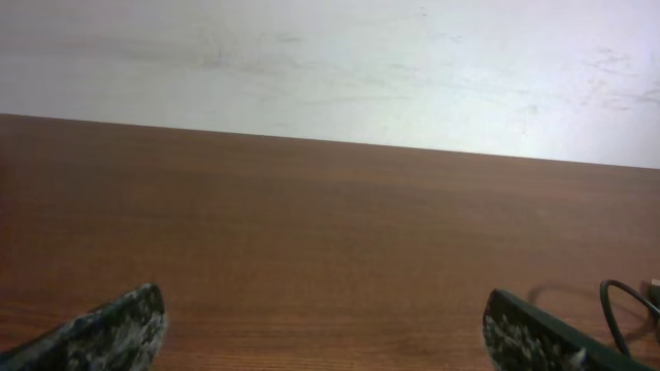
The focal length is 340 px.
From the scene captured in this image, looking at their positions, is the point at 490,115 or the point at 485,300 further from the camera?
the point at 490,115

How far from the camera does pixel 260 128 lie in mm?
612

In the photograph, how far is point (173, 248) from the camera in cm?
34.2

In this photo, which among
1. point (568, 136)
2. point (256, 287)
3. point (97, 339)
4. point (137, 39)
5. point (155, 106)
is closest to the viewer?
point (97, 339)

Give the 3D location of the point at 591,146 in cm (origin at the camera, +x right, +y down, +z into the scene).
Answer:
(50.8, -7.6, 64.6)

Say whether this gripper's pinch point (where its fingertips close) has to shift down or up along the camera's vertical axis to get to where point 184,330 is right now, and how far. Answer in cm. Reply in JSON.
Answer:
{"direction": "down", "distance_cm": 8.1}

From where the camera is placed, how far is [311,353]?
0.259 meters

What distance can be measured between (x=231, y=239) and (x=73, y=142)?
0.352 m

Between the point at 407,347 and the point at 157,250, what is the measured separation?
256mm

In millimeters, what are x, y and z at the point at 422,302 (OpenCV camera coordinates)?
(86, 110, 315)

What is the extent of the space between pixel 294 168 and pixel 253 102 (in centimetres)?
16.1

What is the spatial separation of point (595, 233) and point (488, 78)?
0.293 metres

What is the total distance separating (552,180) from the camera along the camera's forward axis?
1.890 ft

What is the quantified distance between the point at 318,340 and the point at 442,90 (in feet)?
1.562

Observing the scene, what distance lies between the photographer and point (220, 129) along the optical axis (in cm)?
61.1

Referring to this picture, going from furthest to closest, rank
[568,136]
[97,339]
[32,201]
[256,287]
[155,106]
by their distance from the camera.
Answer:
[568,136], [155,106], [32,201], [256,287], [97,339]

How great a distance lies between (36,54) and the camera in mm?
539

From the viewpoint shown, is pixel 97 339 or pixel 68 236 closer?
pixel 97 339

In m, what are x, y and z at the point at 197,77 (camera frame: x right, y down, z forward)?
(-0.226, -0.183, 0.564)

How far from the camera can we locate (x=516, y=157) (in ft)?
2.140

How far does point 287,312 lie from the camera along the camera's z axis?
29.0cm

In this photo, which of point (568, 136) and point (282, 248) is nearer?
point (282, 248)

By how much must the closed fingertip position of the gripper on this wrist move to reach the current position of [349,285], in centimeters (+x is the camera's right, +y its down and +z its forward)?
(1.8, 6.3, 22.8)

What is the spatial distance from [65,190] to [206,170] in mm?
167

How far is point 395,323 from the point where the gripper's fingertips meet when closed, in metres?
0.222

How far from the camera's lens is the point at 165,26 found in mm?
523

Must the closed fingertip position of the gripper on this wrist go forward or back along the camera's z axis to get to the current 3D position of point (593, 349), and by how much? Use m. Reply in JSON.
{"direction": "back", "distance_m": 0.033}
